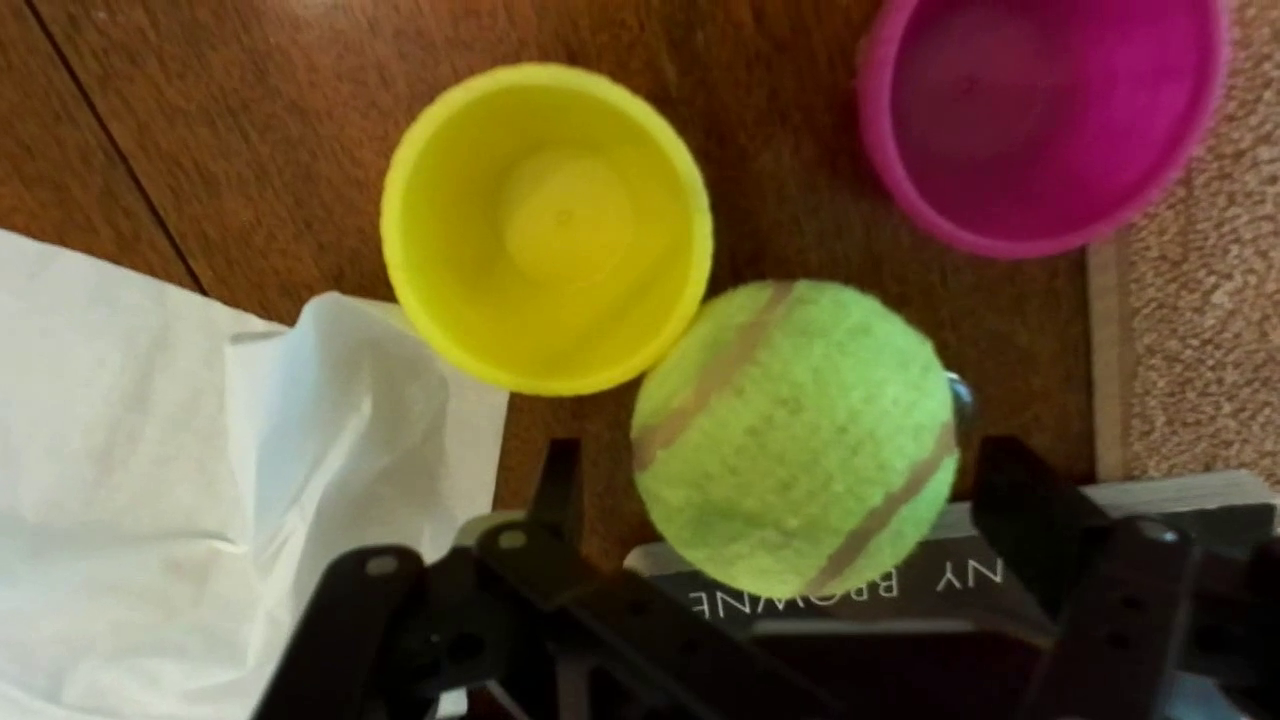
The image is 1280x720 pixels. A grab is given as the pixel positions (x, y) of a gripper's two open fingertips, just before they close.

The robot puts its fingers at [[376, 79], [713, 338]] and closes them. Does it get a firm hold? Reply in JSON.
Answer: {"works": false, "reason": "finger_hits_object"}

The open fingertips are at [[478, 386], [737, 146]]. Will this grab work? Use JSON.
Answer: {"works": true}

